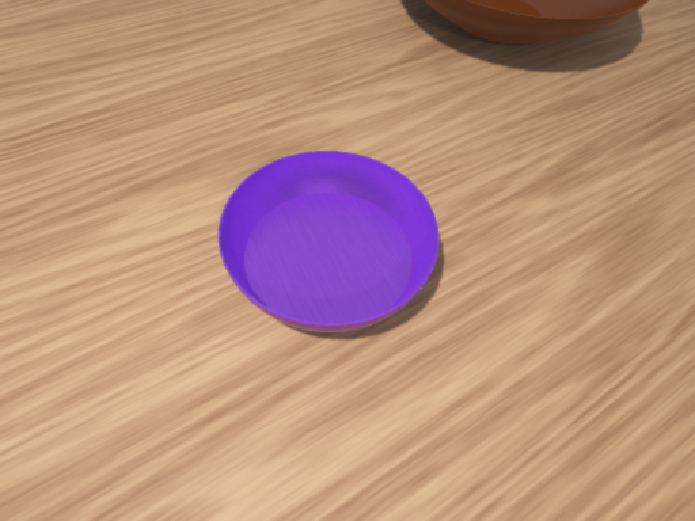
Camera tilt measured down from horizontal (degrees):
55 degrees
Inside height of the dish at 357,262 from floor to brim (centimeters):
2.8 cm
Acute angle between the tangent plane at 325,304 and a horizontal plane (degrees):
0 degrees
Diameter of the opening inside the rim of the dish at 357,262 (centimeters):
12.8 cm
